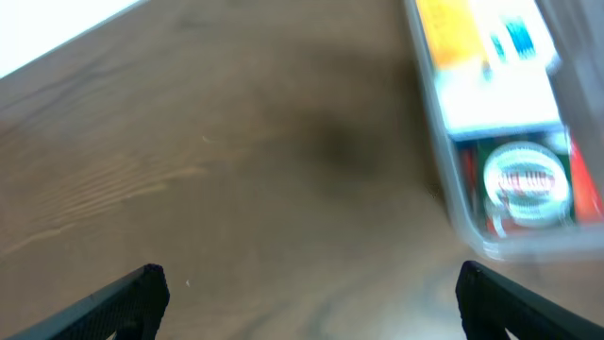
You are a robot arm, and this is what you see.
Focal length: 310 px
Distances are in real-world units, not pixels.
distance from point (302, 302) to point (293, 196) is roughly 11 cm
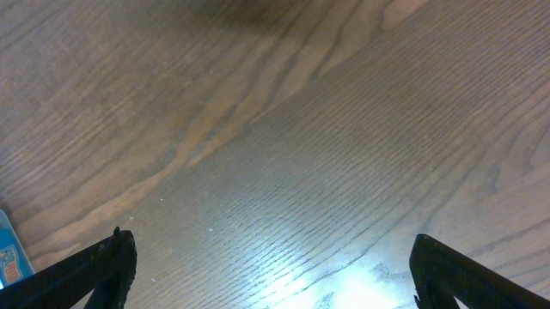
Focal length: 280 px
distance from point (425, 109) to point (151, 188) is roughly 27 cm
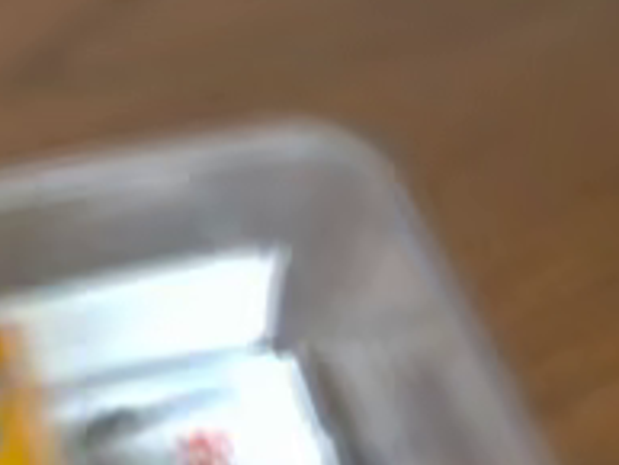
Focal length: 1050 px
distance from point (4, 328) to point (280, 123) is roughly 19 cm
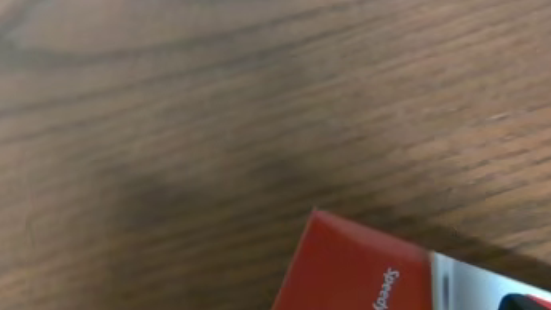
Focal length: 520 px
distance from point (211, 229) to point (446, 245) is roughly 8 cm
